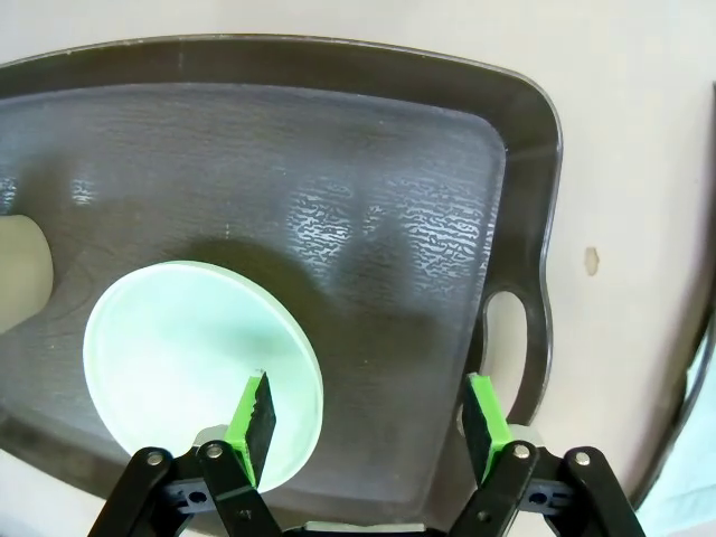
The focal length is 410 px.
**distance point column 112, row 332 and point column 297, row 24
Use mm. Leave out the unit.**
171

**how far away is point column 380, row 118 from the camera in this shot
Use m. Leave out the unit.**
0.185

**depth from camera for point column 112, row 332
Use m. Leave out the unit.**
0.155

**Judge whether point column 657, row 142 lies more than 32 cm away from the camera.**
nope

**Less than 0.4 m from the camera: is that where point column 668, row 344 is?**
yep

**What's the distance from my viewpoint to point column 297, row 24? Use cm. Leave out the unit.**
17.7

